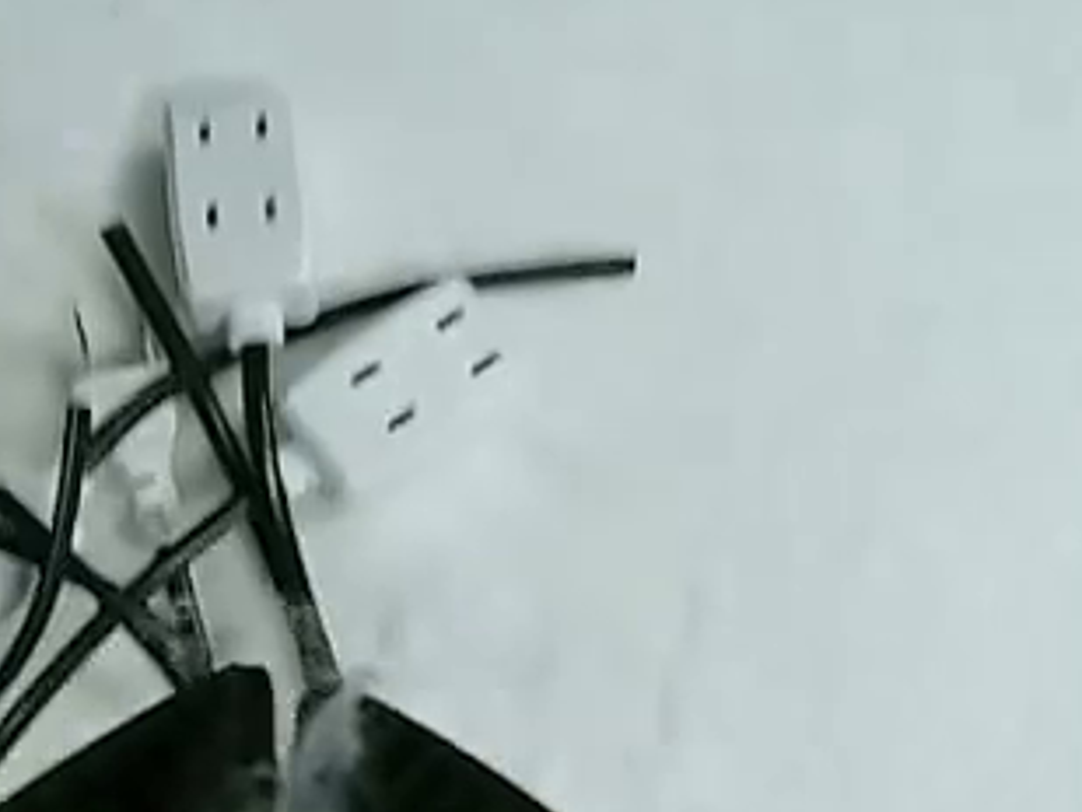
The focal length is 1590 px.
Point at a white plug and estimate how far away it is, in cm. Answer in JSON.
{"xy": [229, 138], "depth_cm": 35.6}
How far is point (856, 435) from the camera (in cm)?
34.7
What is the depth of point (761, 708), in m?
0.332
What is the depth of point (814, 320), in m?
0.353
